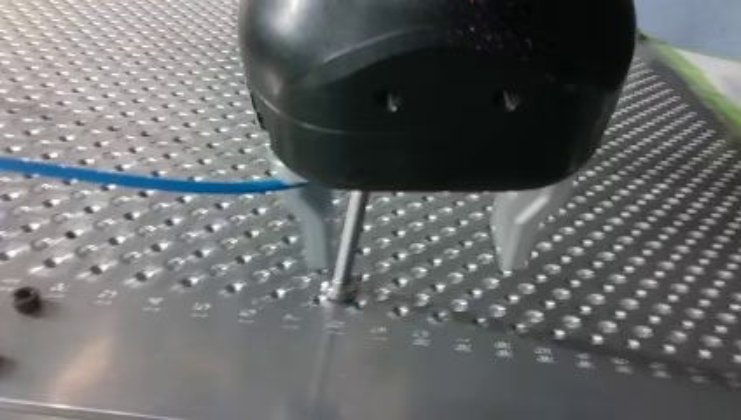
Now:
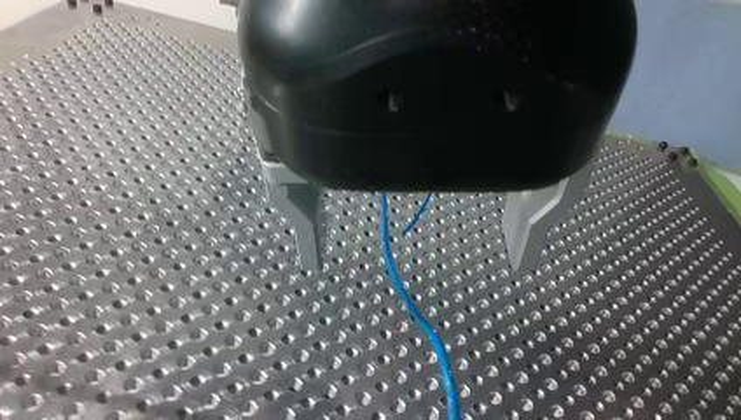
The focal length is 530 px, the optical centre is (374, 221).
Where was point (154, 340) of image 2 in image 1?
[178, 107]
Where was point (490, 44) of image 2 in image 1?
on the gripper
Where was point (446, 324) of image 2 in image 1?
hidden
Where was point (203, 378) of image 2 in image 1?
[222, 129]
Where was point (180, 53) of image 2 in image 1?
out of view
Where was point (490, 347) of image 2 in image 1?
hidden
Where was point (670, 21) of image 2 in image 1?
out of view
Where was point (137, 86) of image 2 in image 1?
out of view
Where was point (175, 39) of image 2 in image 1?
out of view
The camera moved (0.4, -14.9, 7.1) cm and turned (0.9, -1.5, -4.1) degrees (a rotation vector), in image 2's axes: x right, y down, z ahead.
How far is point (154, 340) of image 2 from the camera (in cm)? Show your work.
Same point in image 1: (178, 107)
Lens distortion: small
Without the rotation = (178, 107) rotated by (-0.9, 1.5, 4.1) degrees = (202, 104)
Parallax in y = 104 - 340 = -236 px
Pixels from centre = 104 - 221 = -117 px
Depth = (focal length × move down - pixels from centre × move ahead) / parallax = (530 × (-14.9) - (-117) × 7.1) / (-236) = (-7897 - (-830.7)) / (-236) = -7066.3 / (-236) = 29.9 cm
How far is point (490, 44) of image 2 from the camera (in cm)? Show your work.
Same point in image 1: it moves with the camera, so can't triangulate
Depth by eye ≈ 7.4 cm
